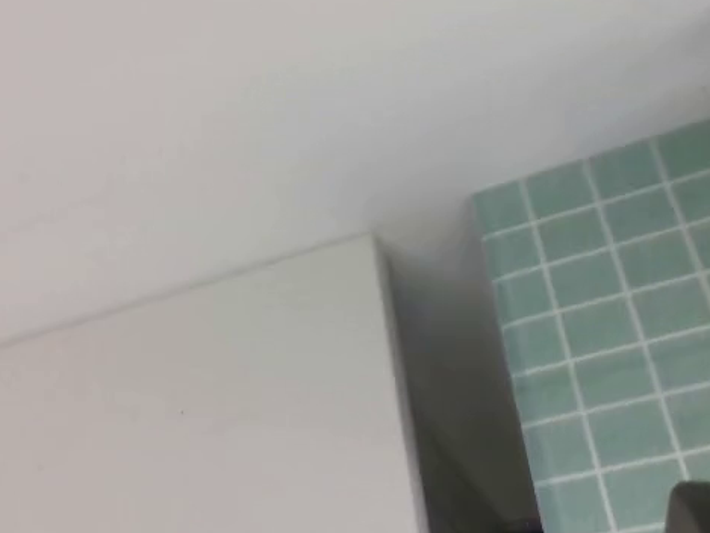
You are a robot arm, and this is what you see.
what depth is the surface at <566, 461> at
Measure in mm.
574 millimetres

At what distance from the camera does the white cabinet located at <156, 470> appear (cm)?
69.5 centimetres

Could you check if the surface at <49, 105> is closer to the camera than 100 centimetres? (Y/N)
Y

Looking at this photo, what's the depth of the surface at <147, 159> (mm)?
651 millimetres

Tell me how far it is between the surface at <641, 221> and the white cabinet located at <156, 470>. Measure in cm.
40.4 centimetres

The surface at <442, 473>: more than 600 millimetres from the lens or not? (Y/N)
Y

